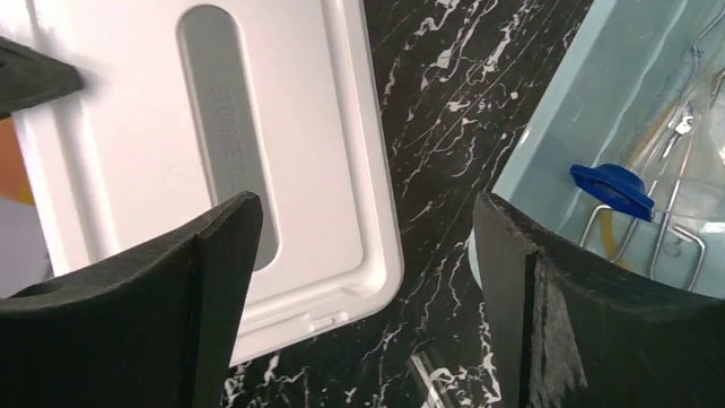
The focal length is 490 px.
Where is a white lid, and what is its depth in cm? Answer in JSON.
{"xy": [194, 3], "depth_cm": 29.2}
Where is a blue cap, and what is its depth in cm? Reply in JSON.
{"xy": [610, 183], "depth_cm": 29.1}
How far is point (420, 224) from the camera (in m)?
0.45
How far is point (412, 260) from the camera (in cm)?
44.6
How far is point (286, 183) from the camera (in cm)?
31.9
